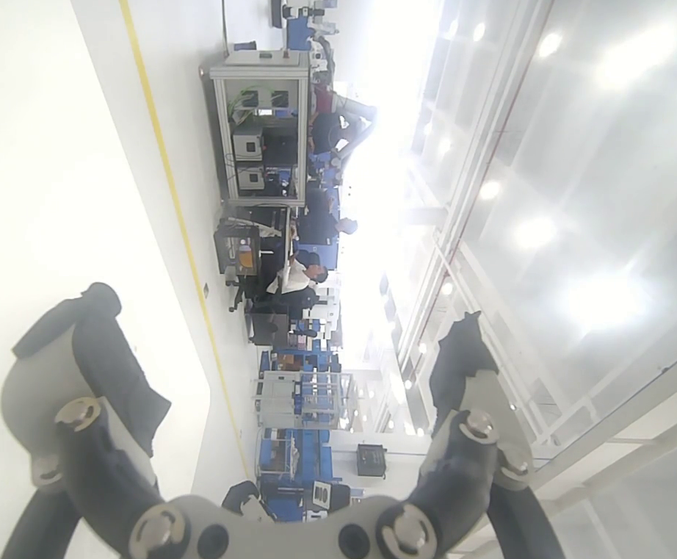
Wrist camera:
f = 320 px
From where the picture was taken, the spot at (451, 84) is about 21 ft away.
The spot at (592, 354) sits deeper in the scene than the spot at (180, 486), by 12 ft.
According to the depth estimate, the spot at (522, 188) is 17 ft from the camera.
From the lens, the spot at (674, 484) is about 13 ft away.
